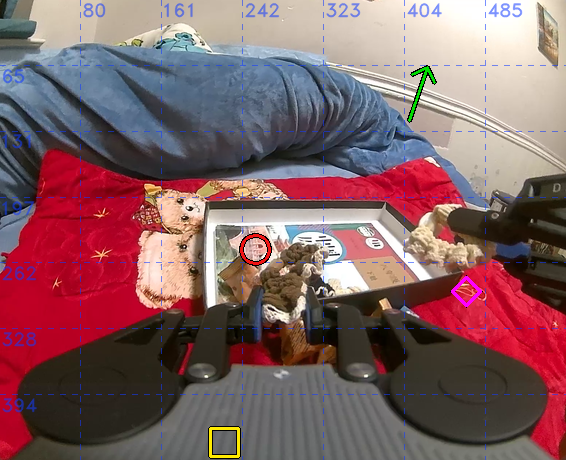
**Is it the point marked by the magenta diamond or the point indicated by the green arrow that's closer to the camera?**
the point marked by the magenta diamond

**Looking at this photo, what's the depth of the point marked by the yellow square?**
around 1.5 inches

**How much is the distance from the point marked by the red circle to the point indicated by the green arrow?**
around 49.7 inches

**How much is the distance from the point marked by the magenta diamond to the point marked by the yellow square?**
around 15.9 inches

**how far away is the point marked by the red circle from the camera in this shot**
around 14.3 inches

